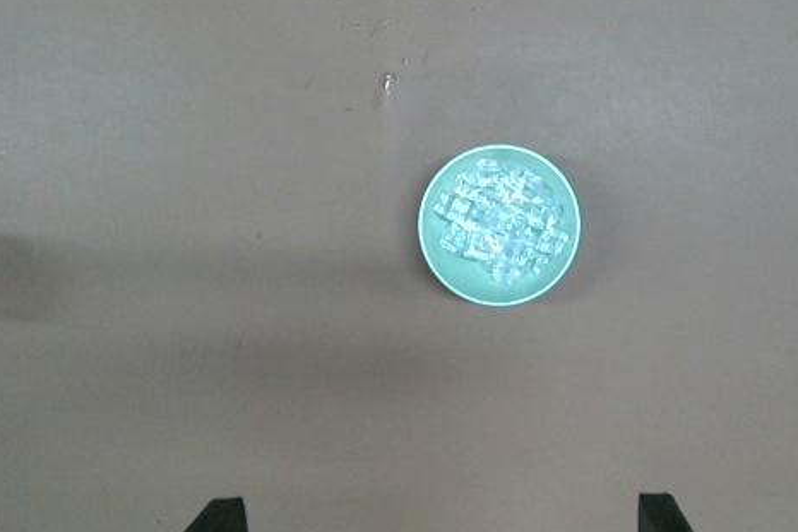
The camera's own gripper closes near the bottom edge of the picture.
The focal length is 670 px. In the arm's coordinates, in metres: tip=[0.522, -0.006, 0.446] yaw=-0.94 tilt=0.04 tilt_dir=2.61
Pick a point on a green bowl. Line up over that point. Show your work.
Green bowl: pixel (466, 279)
Where the gripper would land: (485, 271)
Gap right in the image ≈ -0.016 m
Gap up in the image ≈ -0.007 m
Image right, in the arm's axes = (cos(yaw), sin(yaw)) = (cos(-0.94), sin(-0.94)) = (0.590, -0.808)
Image up, in the arm's axes = (-sin(yaw), cos(yaw)) = (0.808, 0.590)
Move = gap right × image right + gap up × image up = -0.016 × (0.590, -0.808) + (-0.007) × (0.808, 0.590) = (-0.015, 0.009) m
New position = tip + move = (0.522, -0.006) + (-0.015, 0.009) = (0.507, 0.003) m
Length of the move = √((-0.015)² + 0.009²) = 0.017 m
Lined up already (within 0.02 m)? 0.017 < 0.02, so yes
